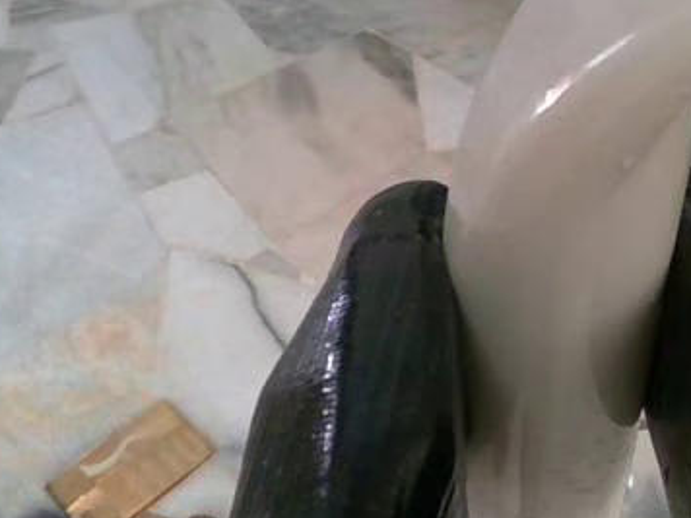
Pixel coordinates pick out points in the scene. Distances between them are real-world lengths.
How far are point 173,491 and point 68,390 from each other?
17.9 centimetres

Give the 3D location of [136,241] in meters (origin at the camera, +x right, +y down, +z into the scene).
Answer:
(-0.265, -0.024, 1.059)

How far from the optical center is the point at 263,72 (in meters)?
1.30

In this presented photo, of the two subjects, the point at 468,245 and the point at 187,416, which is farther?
the point at 187,416

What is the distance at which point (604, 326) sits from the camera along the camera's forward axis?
6.8 cm

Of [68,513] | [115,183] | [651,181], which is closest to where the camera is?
[651,181]

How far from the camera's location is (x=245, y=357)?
0.94 m

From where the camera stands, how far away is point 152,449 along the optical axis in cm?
85.8

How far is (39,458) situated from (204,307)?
23.7cm

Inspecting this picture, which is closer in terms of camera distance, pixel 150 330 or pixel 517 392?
pixel 517 392

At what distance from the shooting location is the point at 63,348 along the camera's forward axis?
0.95 metres

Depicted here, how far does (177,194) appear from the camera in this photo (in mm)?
1115

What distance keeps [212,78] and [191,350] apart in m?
0.53

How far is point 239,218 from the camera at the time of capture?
3.548ft

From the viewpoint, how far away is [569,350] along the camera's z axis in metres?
0.07

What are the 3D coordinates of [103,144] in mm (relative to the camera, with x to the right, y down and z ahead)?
(-345, -168, 1189)

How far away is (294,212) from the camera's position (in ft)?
3.57

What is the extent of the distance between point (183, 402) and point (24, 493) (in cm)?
17.0

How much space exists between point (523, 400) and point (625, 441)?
20 millimetres

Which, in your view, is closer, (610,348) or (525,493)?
(610,348)

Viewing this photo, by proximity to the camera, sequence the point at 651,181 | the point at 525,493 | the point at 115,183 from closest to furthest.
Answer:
1. the point at 651,181
2. the point at 525,493
3. the point at 115,183

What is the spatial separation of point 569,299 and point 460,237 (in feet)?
0.04

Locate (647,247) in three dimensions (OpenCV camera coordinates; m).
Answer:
(0.026, -0.001, 0.064)
